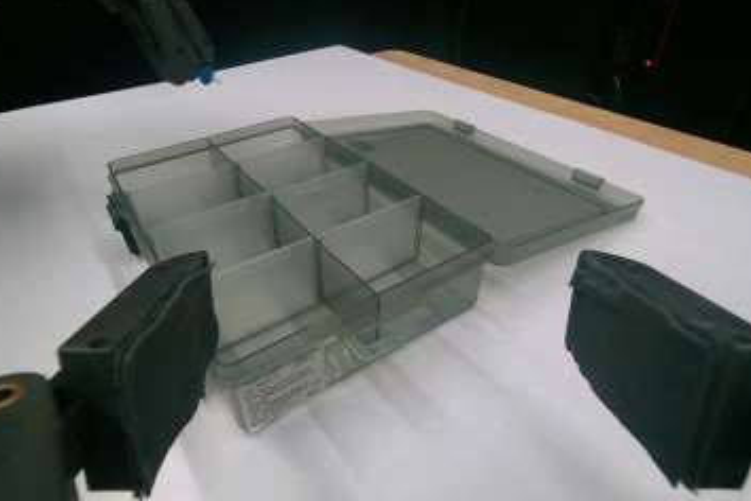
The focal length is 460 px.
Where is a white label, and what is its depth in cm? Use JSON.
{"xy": [291, 381], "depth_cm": 17.4}
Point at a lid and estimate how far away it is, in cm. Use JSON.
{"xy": [539, 202], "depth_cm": 30.0}
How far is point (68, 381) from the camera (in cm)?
6.2
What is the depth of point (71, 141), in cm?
41.9
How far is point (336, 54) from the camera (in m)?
0.62
